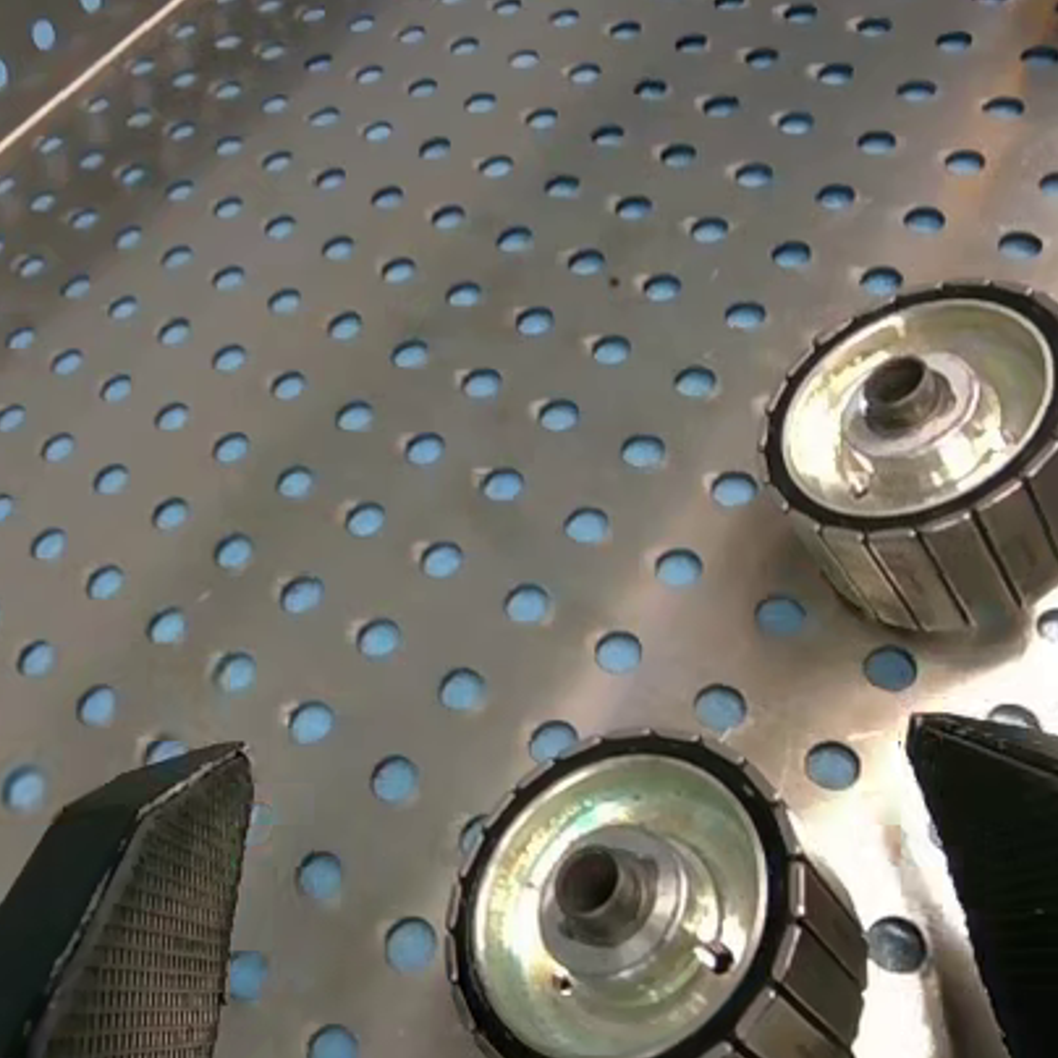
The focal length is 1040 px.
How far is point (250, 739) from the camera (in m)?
0.144
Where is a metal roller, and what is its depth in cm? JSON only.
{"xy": [938, 451], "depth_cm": 11.1}
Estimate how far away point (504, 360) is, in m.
0.168
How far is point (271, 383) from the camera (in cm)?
17.9
